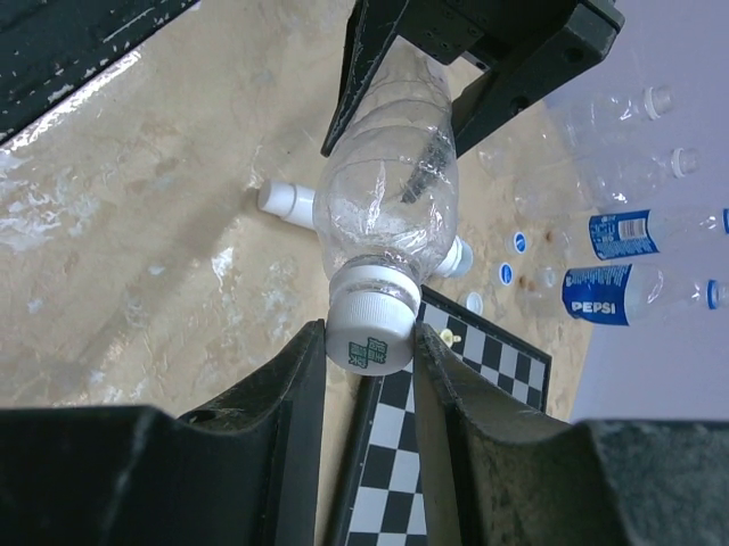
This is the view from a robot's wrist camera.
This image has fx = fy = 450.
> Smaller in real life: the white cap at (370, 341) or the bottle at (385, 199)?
The white cap
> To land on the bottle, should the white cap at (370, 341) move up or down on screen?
Up
